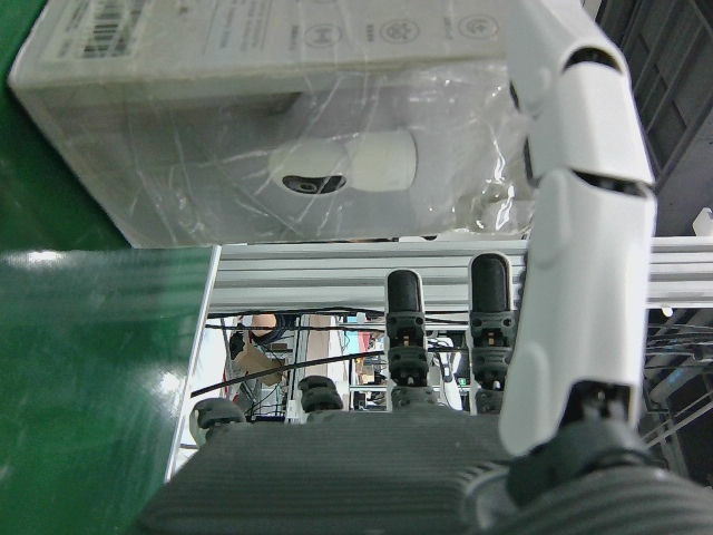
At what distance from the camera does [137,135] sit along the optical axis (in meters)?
0.145

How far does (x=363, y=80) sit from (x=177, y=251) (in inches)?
6.36

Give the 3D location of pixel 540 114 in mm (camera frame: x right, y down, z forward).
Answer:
(30, -25, 83)

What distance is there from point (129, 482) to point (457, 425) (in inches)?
6.36

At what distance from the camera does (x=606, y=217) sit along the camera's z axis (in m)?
0.072

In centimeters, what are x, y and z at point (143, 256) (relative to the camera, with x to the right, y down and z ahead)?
(-9.1, -0.6, 21.8)

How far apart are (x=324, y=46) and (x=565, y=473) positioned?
0.355 feet

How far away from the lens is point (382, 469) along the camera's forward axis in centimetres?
8.0

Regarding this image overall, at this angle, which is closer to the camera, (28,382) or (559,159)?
(559,159)

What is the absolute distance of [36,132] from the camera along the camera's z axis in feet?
0.494

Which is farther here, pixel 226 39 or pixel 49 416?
pixel 49 416

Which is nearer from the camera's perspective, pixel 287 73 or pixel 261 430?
pixel 261 430

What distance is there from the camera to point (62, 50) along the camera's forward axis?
0.443 ft

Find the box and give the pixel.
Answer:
(280, 112)

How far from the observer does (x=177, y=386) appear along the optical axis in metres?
0.254

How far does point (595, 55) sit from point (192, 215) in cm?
13.6

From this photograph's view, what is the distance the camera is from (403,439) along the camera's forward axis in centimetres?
9.0

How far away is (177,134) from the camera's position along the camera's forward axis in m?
0.145
